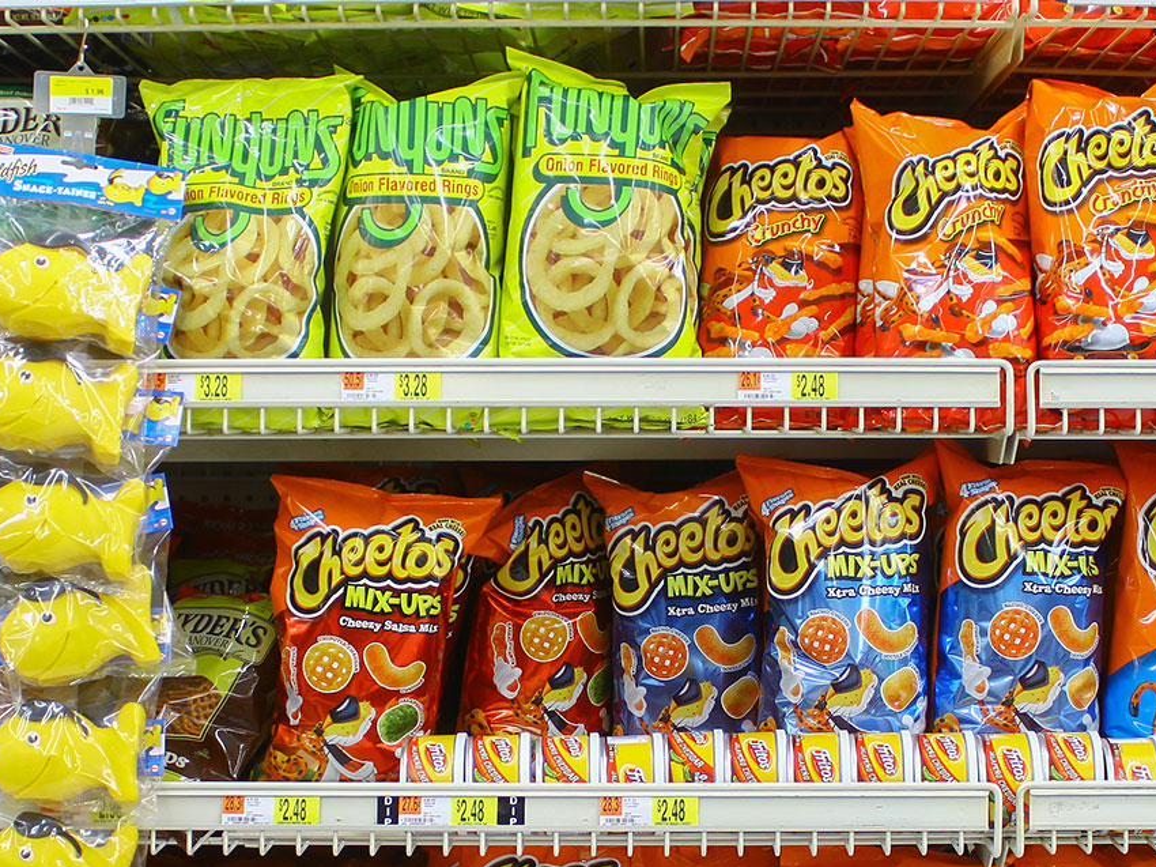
The actual distance between the orange snack bag @ (361,624) and the surface at (170,264) is close to thirty-nine centimetres.
In this image, the depth of the orange snack bag @ (361,624) is roughly one hundred fifty-five centimetres.
The surface at (683,595) appears at a camera distance of one hundred sixty-two centimetres.
The z-distance from the camera to the surface at (170,264) is one hundred forty-eight centimetres.
The distance between the lens and the surface at (333,611) is one hundred fifty-five centimetres.
Relative to the camera, the surface at (244,746) sits at a depth of one hundred sixty-three centimetres.
